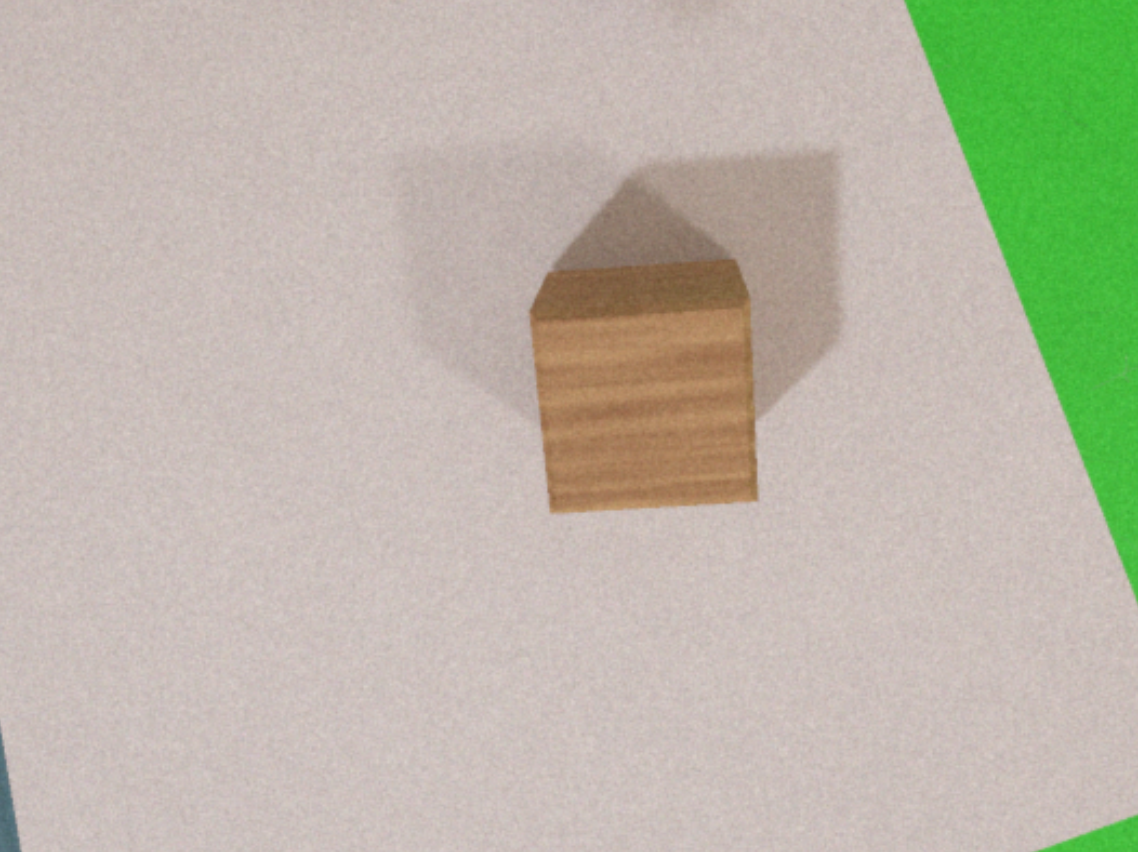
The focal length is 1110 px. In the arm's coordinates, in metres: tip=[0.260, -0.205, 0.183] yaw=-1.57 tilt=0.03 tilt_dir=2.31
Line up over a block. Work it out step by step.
Block: pixel (645, 385)
Spot straight below the gripper: (632, 451)
Gap right in the picture ≈ 0.002 m
Gap up in the picture ≈ 0.012 m
Picture right, in the arm's axes = (cos(yaw), sin(yaw)) = (cos(-1.57), sin(-1.57)) = (0.001, -1.000)
Picture up, in the arm's axes = (-sin(yaw), cos(yaw)) = (1.000, 0.001)
Move = gap right × picture right + gap up × picture up = 0.002 × (0.001, -1.000) + 0.012 × (1.000, 0.001) = (0.012, -0.002) m
Target = tip + move = (0.260, -0.205) + (0.012, -0.002) = (0.272, -0.207) m
Length of the move = √(0.012² + (-0.002)²) = 0.012 m
Lined up before moving (within 0.02 m)? 0.012 < 0.02, so yes
